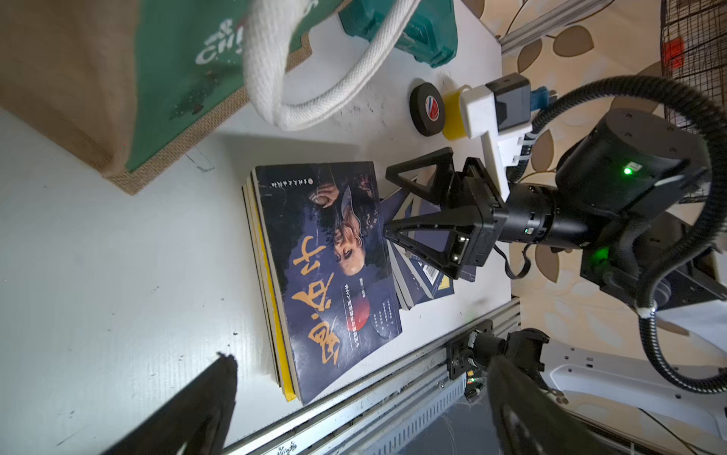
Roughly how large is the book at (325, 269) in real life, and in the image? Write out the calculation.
Real span ≈ 20.5 cm
Edges: (306, 164), (344, 372)
Span in the image = √((344 − 306)² + (372 − 164)²) = 211 px
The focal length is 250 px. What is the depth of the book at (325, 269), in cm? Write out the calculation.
Depth = focal length × real span / span in the image = 250 × 20.5 / 211 = 24.3 cm
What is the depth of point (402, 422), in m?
0.406
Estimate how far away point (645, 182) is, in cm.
19.0
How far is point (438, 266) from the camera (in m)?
0.245
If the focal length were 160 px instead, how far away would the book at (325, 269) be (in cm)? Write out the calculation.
Depth = focal length × real span / span in the image = 160 × 20.5 / 211 = 15.5 cm
